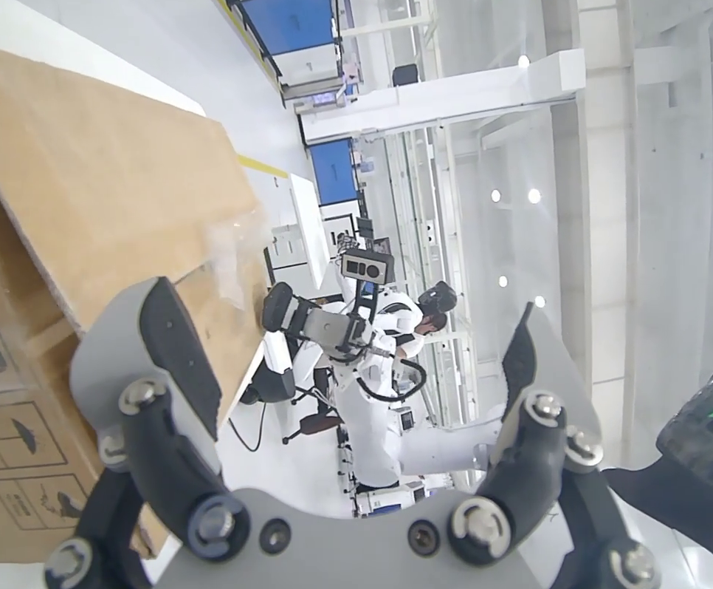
depth diff the spot at (614, 29) - the spot at (170, 427): 3.708 m.
estimated depth of the spot at (224, 72): 2.916 m.
deeper object, the spot at (12, 431) vs the spot at (187, 489): The spot at (12, 431).
the spot at (306, 413) vs the spot at (42, 97) closest: The spot at (42, 97).
the spot at (224, 72) / the spot at (170, 427) distance: 3.615 m.
Euclidean the spot at (306, 413)–the spot at (42, 97): 3.574 m.
